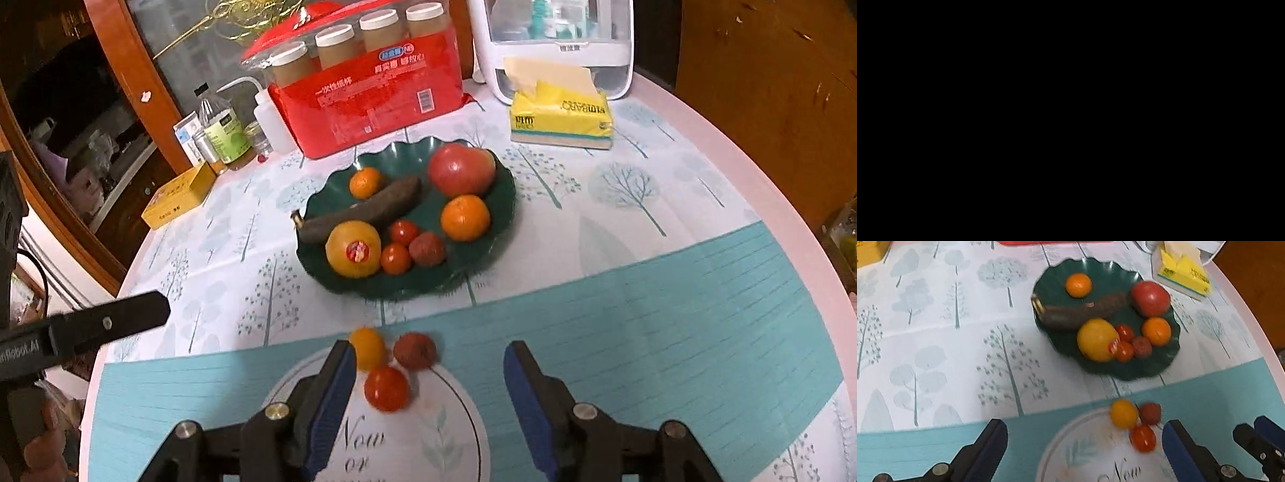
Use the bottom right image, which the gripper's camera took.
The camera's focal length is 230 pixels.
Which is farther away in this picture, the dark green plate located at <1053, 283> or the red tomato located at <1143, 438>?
dark green plate
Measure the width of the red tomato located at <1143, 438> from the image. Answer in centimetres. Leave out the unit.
3.0
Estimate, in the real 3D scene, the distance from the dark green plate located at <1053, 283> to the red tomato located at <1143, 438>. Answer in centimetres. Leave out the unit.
26.0
